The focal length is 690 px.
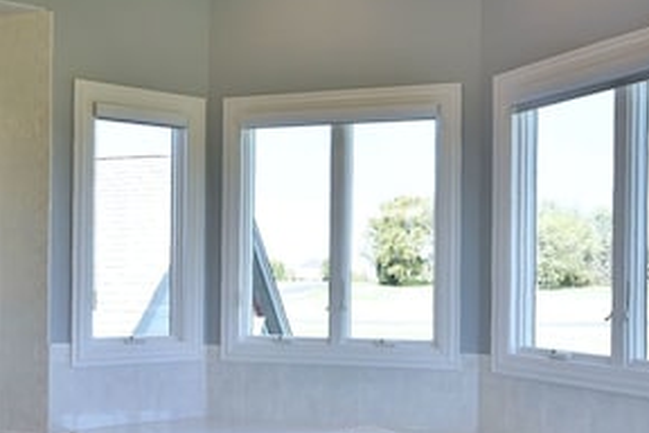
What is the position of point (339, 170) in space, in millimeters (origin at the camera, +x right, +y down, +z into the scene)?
(61, -201, 3185)

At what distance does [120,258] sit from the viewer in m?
3.09

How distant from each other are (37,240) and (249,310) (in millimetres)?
991

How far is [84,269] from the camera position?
2968 mm

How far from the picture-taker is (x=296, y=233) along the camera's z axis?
3.22 metres

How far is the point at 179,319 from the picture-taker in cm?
318

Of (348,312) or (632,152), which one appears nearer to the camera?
(632,152)

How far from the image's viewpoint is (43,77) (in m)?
2.99

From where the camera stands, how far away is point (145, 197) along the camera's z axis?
10.4ft

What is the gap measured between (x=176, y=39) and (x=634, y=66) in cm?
194

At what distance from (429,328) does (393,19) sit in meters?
1.37

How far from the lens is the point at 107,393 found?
9.72 ft

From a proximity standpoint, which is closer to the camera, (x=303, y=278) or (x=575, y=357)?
(x=575, y=357)

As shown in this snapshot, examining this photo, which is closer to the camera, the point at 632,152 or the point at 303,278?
the point at 632,152

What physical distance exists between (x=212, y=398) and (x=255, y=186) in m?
1.02

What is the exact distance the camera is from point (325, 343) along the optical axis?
3118 millimetres

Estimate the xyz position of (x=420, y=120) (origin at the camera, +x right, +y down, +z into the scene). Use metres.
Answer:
(0.41, -0.41, 3.11)

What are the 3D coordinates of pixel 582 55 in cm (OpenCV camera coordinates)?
(91, -57, 259)

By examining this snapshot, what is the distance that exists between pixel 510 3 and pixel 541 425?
1.69 m

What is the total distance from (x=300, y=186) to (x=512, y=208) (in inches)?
37.5

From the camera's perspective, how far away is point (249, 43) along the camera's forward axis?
329 centimetres
